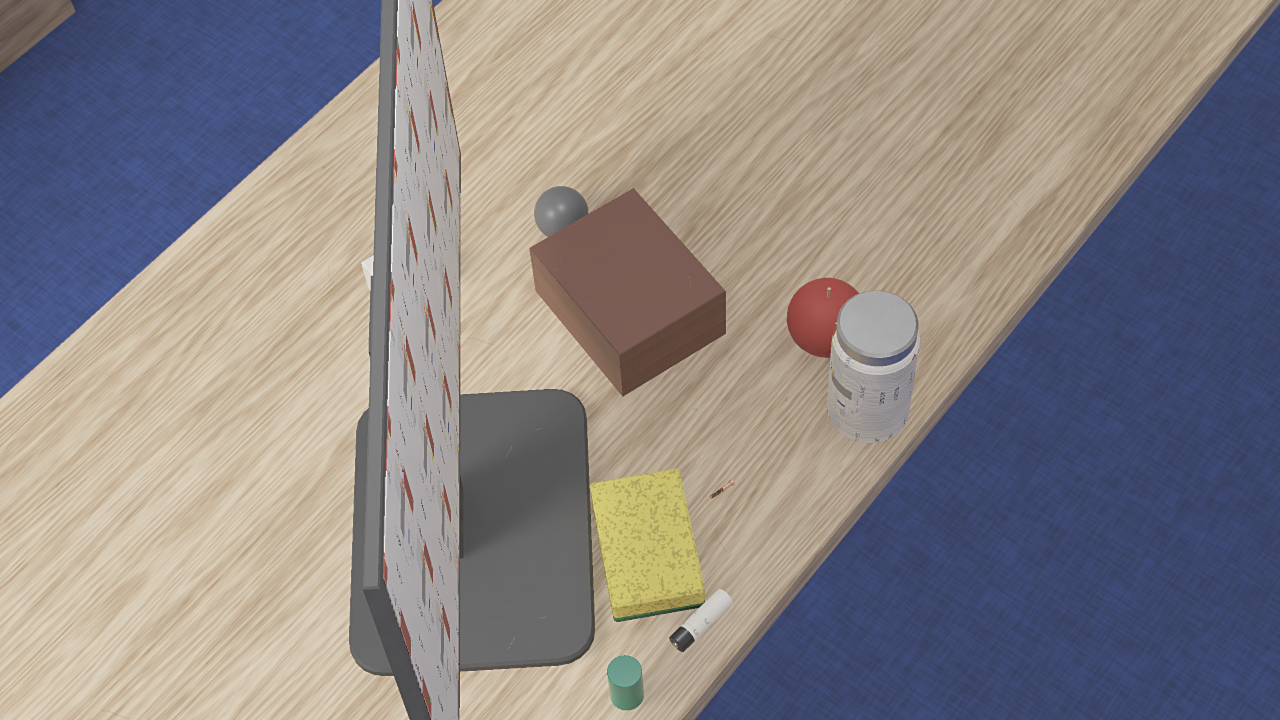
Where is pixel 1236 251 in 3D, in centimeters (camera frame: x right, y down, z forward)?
(72.2, -13.1, 234.9)

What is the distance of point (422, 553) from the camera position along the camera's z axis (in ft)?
3.464

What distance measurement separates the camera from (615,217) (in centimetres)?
146.4

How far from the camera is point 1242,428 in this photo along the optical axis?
2.216 metres

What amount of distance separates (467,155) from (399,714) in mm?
483

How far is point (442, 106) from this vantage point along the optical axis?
131.5 cm

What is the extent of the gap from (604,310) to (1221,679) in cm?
97.6

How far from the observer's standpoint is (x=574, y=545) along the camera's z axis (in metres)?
1.369

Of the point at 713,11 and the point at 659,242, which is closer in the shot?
the point at 659,242

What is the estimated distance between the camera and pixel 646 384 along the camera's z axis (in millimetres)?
1451

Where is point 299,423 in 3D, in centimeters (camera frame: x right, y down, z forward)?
(-25.3, 4.7, 144.4)

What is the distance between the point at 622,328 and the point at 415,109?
1.016ft

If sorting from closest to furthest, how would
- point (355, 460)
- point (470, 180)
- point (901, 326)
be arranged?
point (901, 326) → point (355, 460) → point (470, 180)

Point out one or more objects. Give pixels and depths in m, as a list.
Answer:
- ball (559, 209): 1.493 m
- battery (700, 620): 1.330 m

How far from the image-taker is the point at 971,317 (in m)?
1.473

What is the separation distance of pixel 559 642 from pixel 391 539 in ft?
1.347

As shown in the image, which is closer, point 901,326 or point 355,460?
point 901,326

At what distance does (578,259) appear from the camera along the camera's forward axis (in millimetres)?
1444
